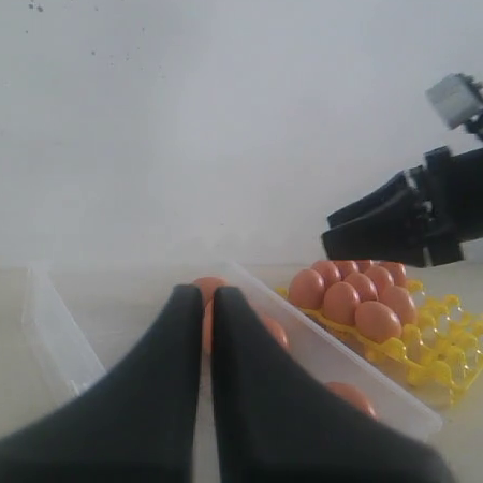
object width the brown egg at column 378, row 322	44 mm.
